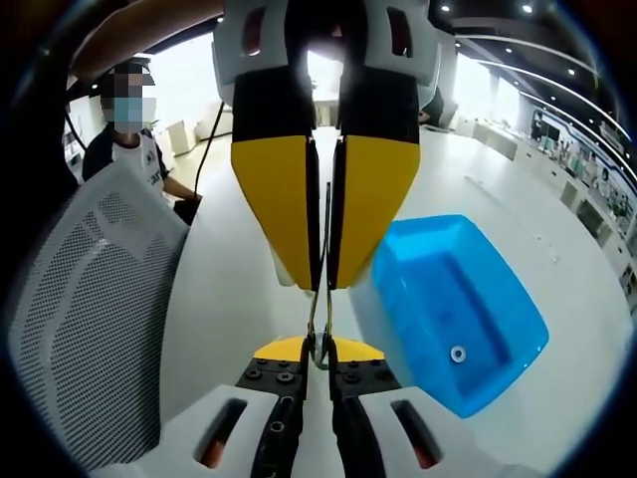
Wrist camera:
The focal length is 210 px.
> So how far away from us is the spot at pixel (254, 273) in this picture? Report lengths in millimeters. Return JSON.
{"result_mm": 211}
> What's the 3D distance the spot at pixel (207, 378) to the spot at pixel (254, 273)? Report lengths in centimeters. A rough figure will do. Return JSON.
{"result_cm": 12}
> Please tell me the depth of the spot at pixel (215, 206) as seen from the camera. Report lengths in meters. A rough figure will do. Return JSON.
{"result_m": 0.31}
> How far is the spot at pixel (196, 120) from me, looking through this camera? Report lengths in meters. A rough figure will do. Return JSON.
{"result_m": 3.14}
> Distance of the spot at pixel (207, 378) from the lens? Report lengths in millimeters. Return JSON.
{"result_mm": 127}
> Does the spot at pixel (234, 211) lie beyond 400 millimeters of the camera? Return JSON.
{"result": false}
